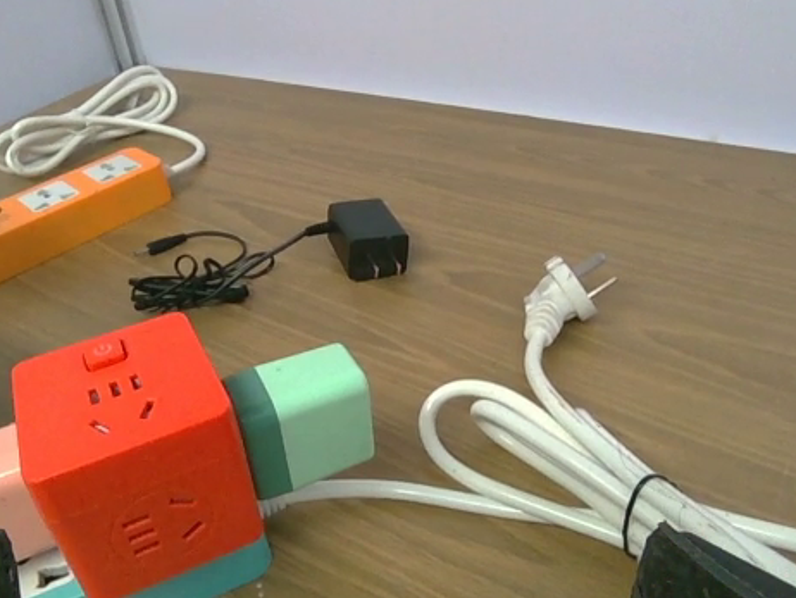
If the camera had to face the free white plug at (560,300) squarely, which way would it rotate, right or left?
Right
If I tell someone to run a cable straight from the camera to one object, which needs less cable, the free white plug at (560,300) or the green block at (305,404)?
The green block
First claim: the red adapter at (133,452) is nearer the camera than the free white plug at (560,300). Second claim: the free white plug at (560,300) is nearer the camera than the red adapter at (133,452). Which is true, the second claim or the first claim?
The first claim
Between the claim that the red adapter at (133,452) is further left than the green block at (305,404) and the claim that the green block at (305,404) is further left than the red adapter at (133,452), which is correct, the first claim or the second claim?
The first claim
To retreat from the red adapter at (133,452), should a gripper at the image's centre head left or right in the picture?
Right
In the image, which direction should the green block at (305,404) be nudged to increase its distance from the free white plug at (560,300), right or left?
Left
